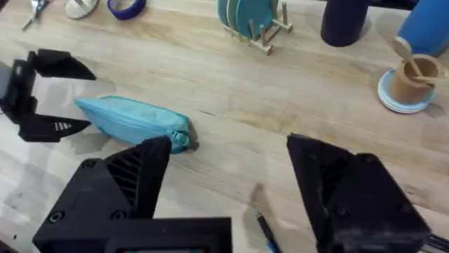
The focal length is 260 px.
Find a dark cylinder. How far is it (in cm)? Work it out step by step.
Location: (344, 20)
Endpoints: (323, 14), (362, 26)
Size in the image = sqrt((362 - 323)**2 + (26 - 14)**2) = 41 px
Actual size ~ 7.3 cm
Distance from the camera = focal length * actual size / size in the image = 260 * 7.3 / 41 = 46.3 cm
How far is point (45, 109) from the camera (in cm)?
61.4
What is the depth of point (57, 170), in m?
0.544
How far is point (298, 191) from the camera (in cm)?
42.1
